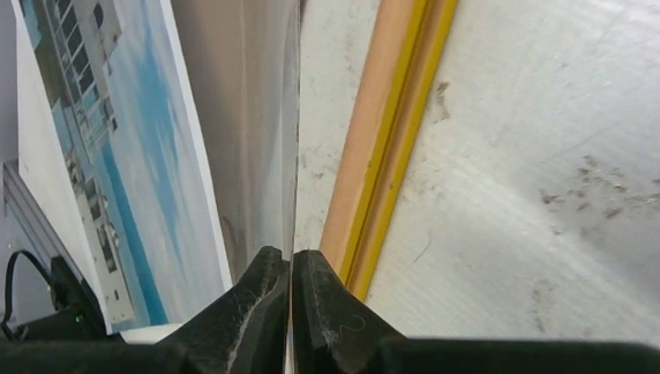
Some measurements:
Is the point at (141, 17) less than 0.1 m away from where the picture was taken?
no
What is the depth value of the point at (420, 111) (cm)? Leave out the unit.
20.2
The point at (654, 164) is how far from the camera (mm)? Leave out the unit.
154
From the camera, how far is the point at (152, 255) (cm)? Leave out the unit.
38.6
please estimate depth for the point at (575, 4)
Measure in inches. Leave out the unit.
6.3
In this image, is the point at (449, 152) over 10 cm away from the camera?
yes
